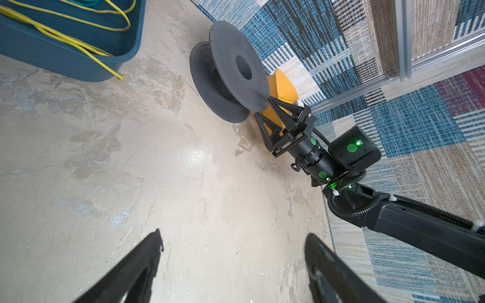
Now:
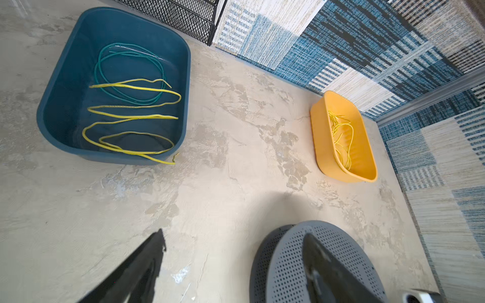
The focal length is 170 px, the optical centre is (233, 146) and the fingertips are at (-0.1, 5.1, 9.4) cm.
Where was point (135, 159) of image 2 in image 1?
[62, 49]
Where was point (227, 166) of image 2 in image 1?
[182, 112]
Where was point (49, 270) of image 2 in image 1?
out of view
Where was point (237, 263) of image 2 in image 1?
[188, 210]
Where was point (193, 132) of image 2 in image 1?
[144, 63]
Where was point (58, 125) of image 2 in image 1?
out of view
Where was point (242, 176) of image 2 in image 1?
[198, 126]
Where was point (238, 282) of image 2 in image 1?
[189, 227]
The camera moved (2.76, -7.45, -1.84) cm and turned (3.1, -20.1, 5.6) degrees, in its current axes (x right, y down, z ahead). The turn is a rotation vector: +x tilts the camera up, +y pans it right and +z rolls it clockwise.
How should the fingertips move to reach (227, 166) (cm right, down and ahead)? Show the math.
In image 1: (182, 112)
Lens distortion: small, but non-square pixels can throw off triangulation
Depth ≈ 34.0 cm
Right of the camera ≈ -1.2 cm
Down from the camera ≈ 3.8 cm
From the fingertips = (right, down, depth) - fingertips = (-1.2, 3.8, 34.0) - (-0.1, 5.1, 9.4) = (-1.1, -1.3, 24.6) cm
Between the fingers? no
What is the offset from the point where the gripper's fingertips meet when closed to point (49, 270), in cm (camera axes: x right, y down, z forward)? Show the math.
In image 1: out of view, so can't triangulate
Depth ≈ 19.5 cm
Right of the camera ≈ -21.0 cm
Down from the camera ≈ 13.4 cm
From the fingertips = (right, down, depth) - fingertips = (-21.0, 13.4, 19.5) - (-0.1, 5.1, 9.4) = (-20.9, 8.3, 10.1) cm
Between the fingers? no
